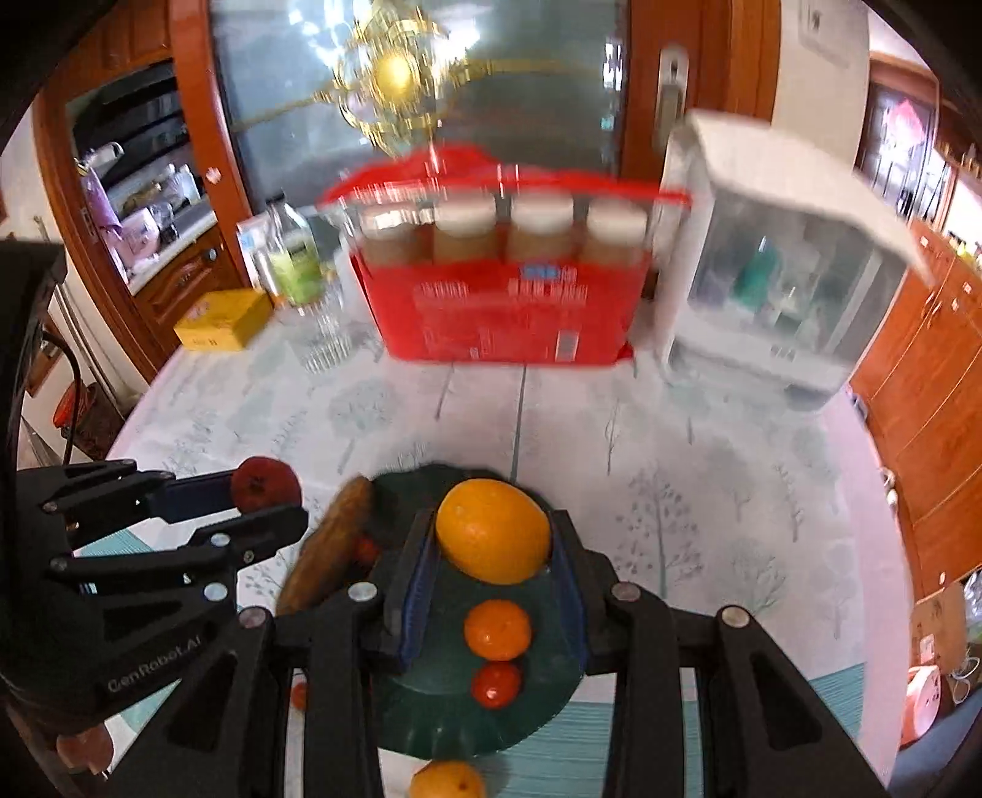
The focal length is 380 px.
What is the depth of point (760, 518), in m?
0.29
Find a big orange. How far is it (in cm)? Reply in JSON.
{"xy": [492, 530], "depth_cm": 10.1}
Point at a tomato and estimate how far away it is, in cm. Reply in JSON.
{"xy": [496, 685], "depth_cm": 20.7}
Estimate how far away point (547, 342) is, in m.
0.39
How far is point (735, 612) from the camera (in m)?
0.06
